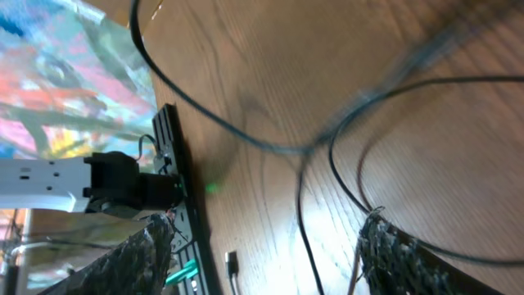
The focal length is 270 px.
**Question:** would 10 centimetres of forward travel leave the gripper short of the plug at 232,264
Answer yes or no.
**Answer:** Yes.

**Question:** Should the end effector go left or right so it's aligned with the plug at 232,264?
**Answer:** Left.

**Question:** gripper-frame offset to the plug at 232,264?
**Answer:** 4.2 centimetres to the left, 24.9 centimetres down and 21.0 centimetres forward.

